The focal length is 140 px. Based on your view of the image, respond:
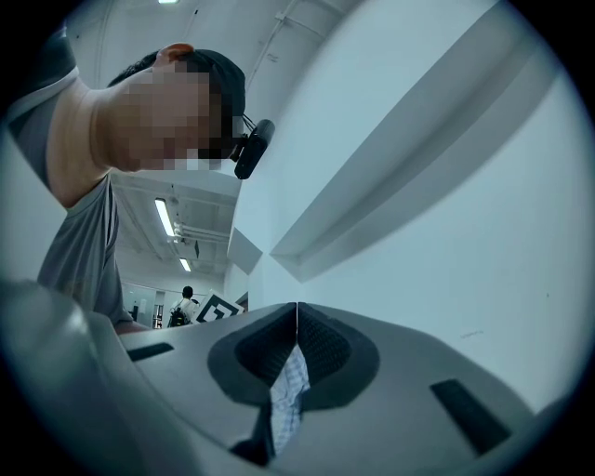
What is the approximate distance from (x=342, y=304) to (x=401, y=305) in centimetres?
19.3

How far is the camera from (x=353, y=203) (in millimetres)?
425

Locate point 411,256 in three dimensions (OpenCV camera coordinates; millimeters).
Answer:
(262, 44, 275)

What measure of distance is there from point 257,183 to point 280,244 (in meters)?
0.528

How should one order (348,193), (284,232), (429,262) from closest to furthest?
(429,262)
(348,193)
(284,232)

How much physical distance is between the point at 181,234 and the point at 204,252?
118.5 centimetres

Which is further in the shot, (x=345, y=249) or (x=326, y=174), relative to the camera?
(x=345, y=249)

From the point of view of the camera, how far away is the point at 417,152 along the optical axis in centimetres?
26.5

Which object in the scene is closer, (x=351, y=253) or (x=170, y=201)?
(x=351, y=253)

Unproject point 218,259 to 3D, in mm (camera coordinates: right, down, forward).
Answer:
(-2356, 664, 3760)

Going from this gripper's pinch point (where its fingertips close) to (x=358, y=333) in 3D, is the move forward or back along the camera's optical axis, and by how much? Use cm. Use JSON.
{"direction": "back", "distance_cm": 4.4}

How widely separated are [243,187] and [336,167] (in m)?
0.668

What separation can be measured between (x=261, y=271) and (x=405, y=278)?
21.19 inches

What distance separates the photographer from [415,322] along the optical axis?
232mm

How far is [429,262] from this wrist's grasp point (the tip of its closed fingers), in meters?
0.317

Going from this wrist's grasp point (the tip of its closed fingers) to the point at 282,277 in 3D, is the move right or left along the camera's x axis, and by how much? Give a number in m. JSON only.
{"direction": "left", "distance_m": 0.068}

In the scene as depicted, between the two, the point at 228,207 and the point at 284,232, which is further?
the point at 228,207

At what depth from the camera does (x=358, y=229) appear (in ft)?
1.392

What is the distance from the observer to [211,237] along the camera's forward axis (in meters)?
2.502

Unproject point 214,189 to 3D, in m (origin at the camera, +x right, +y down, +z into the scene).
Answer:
(-0.663, -0.377, 0.979)

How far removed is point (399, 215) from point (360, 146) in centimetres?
19.5

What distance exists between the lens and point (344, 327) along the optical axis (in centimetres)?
6.9

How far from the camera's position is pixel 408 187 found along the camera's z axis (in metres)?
0.294

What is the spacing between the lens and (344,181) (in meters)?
0.344

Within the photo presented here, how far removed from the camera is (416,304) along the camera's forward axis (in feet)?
0.795

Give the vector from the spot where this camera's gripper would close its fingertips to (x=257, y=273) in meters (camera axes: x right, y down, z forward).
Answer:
(-0.204, 0.133, 0.579)

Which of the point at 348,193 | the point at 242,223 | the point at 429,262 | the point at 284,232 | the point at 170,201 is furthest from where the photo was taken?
the point at 170,201
